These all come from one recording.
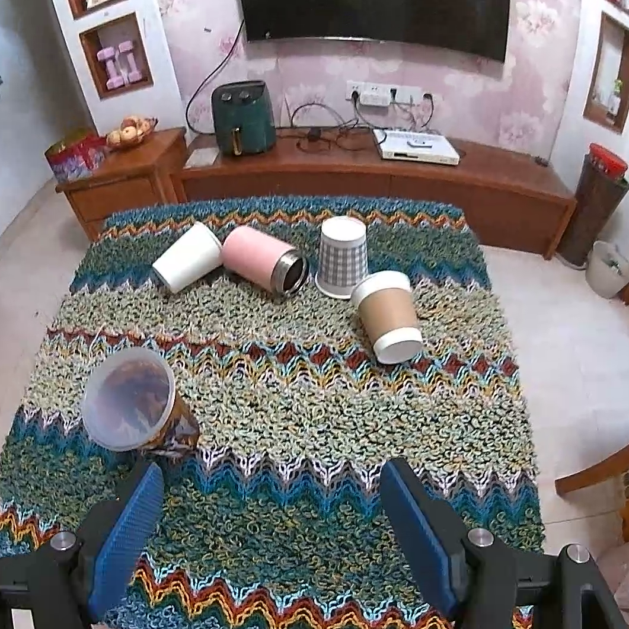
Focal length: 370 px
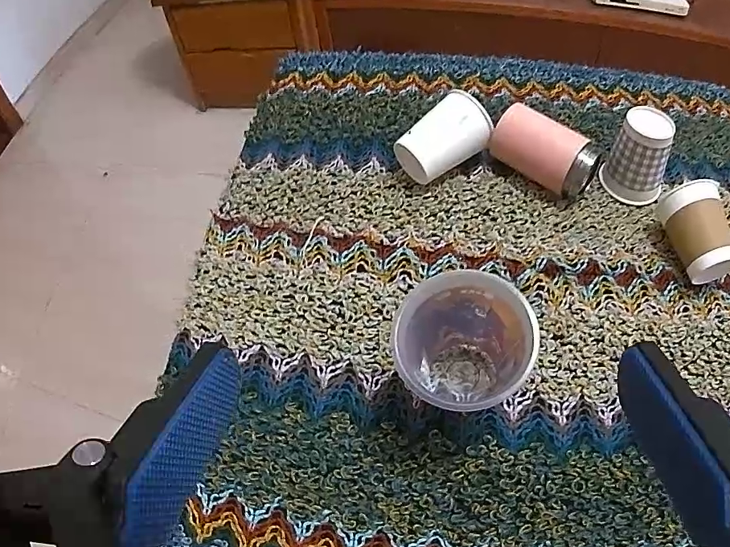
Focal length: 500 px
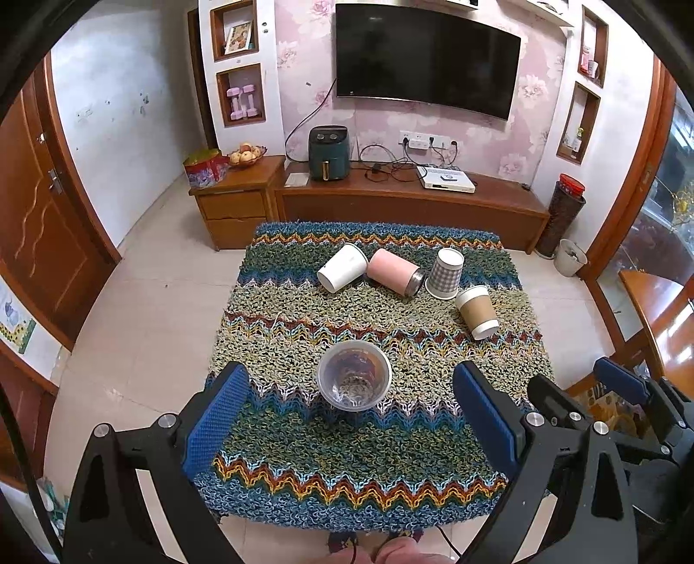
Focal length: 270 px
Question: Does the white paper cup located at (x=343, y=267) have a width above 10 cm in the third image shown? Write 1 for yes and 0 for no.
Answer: 0

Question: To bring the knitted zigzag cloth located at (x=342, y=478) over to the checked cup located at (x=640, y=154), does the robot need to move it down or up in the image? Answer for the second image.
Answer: Up

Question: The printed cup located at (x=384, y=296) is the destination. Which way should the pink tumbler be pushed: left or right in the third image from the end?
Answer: Right

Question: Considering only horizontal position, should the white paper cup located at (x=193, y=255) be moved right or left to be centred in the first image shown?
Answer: Right

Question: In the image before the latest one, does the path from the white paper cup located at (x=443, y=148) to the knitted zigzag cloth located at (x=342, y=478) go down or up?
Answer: Down

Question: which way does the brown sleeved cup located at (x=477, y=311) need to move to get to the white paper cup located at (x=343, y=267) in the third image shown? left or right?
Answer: Left

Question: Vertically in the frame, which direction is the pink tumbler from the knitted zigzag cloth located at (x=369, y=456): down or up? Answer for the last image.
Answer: Up

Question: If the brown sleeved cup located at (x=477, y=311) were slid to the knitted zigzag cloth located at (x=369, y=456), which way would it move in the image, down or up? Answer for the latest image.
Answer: Down

